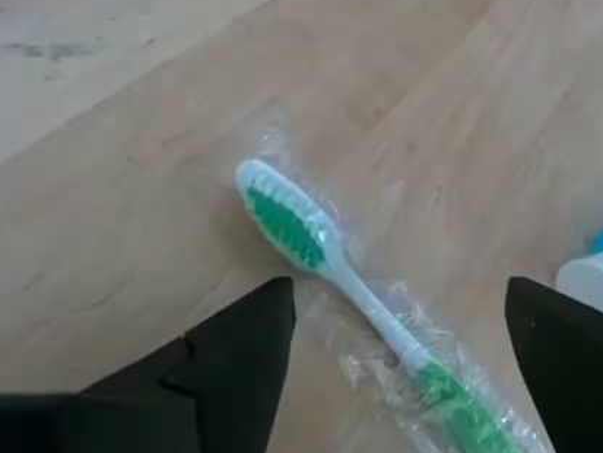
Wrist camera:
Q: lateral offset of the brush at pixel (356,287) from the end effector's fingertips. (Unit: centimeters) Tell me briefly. Roughly 0.9 cm to the left.
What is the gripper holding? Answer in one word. Nothing
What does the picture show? A green and white toothbrush in clear plastic wrapping lies on a light wooden surface, with dark gripper fingers at the bottom and part of a white and blue object at the right edge.
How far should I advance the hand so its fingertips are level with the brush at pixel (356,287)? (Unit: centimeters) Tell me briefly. It's 0.8 cm.
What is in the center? It is a toothbrush in clear plastic wrapping.
